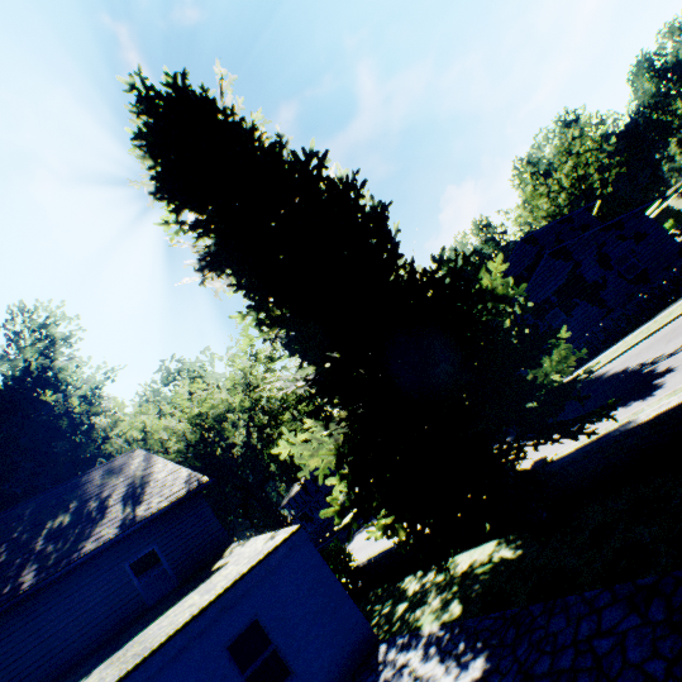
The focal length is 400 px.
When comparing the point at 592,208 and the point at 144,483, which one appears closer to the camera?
the point at 144,483

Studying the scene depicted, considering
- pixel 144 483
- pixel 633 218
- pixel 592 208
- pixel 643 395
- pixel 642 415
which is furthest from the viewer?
pixel 592 208

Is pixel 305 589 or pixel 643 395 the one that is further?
pixel 643 395

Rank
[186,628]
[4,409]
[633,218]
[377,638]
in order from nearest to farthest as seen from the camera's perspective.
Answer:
[186,628] < [377,638] < [633,218] < [4,409]

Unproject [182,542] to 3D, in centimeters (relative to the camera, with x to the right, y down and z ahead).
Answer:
(-549, 704, 1416)

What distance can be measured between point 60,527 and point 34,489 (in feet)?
34.5

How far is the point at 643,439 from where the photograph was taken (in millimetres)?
7742

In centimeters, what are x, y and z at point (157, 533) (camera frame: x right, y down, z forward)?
(-629, 664, 1401)

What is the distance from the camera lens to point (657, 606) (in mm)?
4695

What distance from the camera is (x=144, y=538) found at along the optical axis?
45.2 feet

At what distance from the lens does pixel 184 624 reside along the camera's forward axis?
8.69 metres

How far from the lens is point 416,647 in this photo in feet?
27.2

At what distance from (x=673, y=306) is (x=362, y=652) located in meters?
19.4

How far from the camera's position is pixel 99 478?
702 inches

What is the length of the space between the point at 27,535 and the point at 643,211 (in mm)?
34130

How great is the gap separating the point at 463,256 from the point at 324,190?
410 cm

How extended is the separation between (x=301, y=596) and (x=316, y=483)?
6222 centimetres

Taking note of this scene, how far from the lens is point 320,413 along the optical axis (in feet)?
180

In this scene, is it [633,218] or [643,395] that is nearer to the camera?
[643,395]

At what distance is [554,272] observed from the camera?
86.9 feet

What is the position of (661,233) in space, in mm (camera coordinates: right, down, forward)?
(19174, -6405, 23681)

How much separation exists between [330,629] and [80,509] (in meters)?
11.1

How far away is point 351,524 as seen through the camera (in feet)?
28.3
